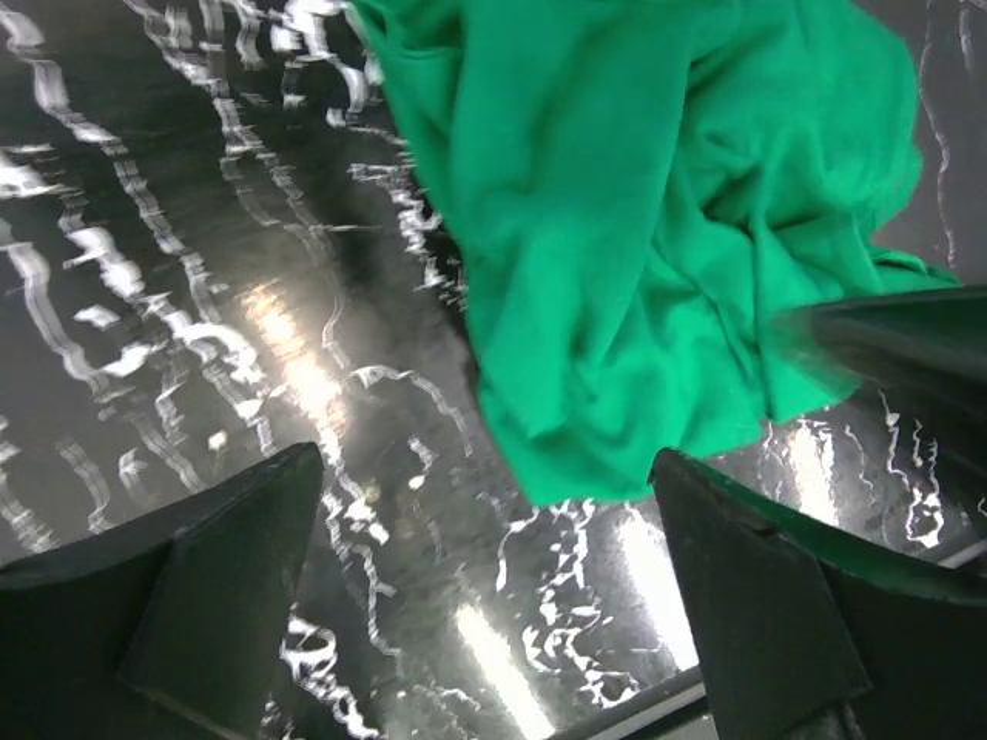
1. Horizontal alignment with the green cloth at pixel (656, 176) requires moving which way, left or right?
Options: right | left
right
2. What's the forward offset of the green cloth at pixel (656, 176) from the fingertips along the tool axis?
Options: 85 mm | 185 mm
85 mm
